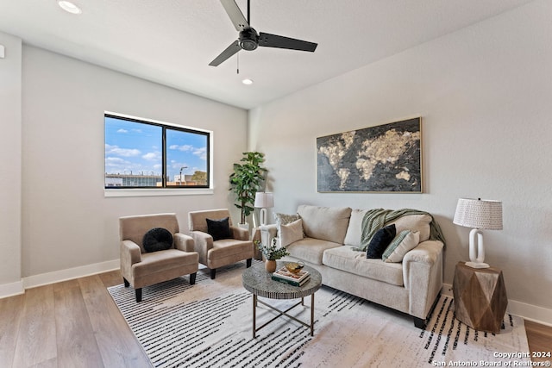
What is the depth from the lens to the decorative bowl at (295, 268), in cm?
215.6
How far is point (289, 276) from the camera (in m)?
2.068
